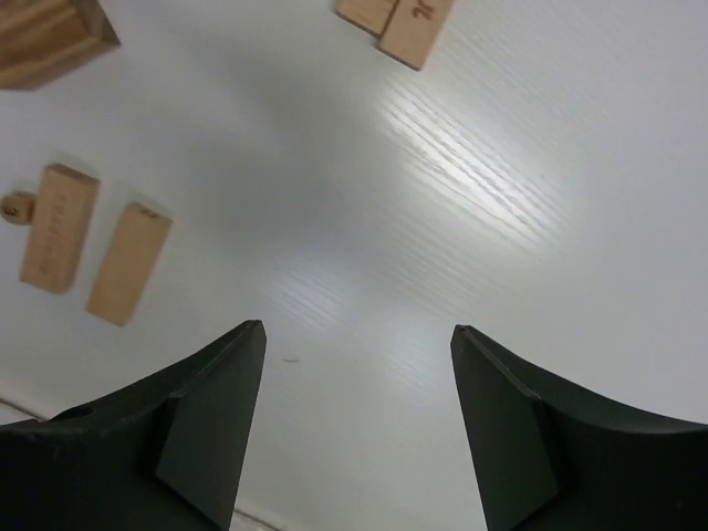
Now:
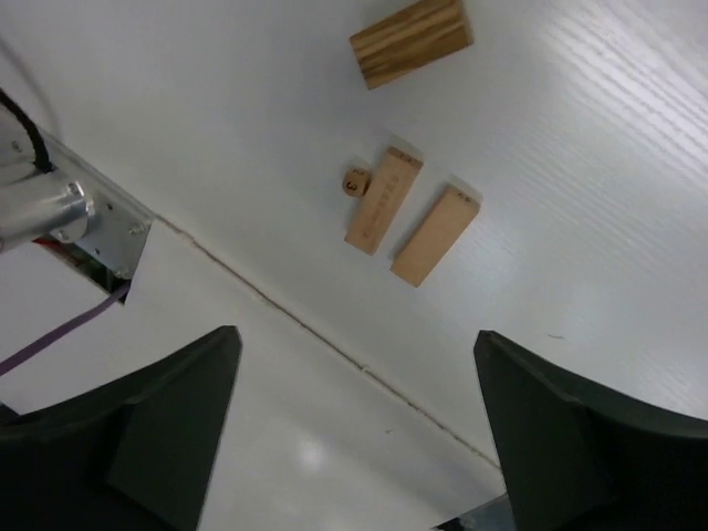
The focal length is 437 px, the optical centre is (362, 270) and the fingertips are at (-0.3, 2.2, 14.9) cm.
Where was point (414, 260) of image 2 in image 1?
[110, 294]
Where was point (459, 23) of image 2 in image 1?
[70, 12]
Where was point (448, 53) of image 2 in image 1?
[73, 47]
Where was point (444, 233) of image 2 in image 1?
[136, 258]
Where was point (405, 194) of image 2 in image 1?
[88, 217]
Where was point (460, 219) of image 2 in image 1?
[150, 239]
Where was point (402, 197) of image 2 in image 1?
[85, 221]
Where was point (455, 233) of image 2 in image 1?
[149, 257]
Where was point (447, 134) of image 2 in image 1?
[119, 146]
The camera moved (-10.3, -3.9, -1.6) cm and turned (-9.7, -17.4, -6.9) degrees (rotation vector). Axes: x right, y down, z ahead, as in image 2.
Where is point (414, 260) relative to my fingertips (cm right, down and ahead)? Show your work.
Same point in image 1: (110, 294)
Lens distortion: small
Corrected for the turn = (110, 294) rotated by (9.7, 17.4, 6.9) degrees = (266, 201)
Shift in x = 266 - 414 = -148 px
Pixels from centre = 266 - 362 = -96 px
Depth = (focal length × move right - pixels from centre × move ahead) / shift = (437 × (-10.3) - (-96) × (-1.6)) / (-148) = (-4501.1 - 153.6) / (-148) = -4654.7 / (-148) = 31.5 cm
Right of the camera = (x - centre x) × depth / focal length = (414 - 362) × 31.5 / 437 = 3.7 cm
Down from the camera = (y - centre y) × depth / focal length = (260 - 270) × 31.5 / 437 = -0.7 cm
Offset = (right, down, depth) - fingertips = (3.7, -0.7, 31.5) - (-0.3, 2.2, 14.9) = (4.0, -2.9, 16.6) cm
Is that point where the fingertips would close? no
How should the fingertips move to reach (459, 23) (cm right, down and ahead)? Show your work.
Same point in image 1: (70, 12)
Lens distortion: small
Corrected for the turn = (70, 12) rotated by (9.7, 17.4, 6.9) degrees = (246, -80)
Shift in x = 246 - 459 = -213 px
Pixels from centre = 246 - 362 = -116 px
Depth = (focal length × move right - pixels from centre × move ahead) / shift = (437 × (-10.3) - (-116) × (-1.6)) / (-213) = (-4501.1 - 185.6) / (-213) = -4686.7 / (-213) = 22.0 cm
Right of the camera ≈ 5.0 cm
Down from the camera ≈ -12.6 cm
Offset = (right, down, depth) - fingertips = (5.0, -12.6, 22.0) - (-0.3, 2.2, 14.9) = (5.3, -14.8, 7.1) cm
Is that point where the fingertips would close? no
